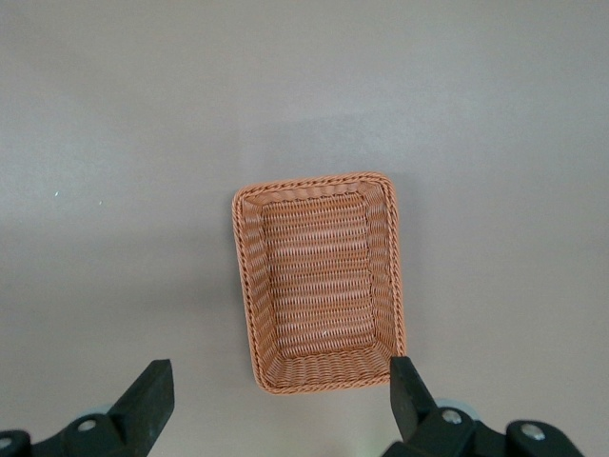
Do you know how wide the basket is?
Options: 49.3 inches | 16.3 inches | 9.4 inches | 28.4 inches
9.4 inches
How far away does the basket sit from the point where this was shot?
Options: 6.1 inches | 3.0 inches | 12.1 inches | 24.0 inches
24.0 inches
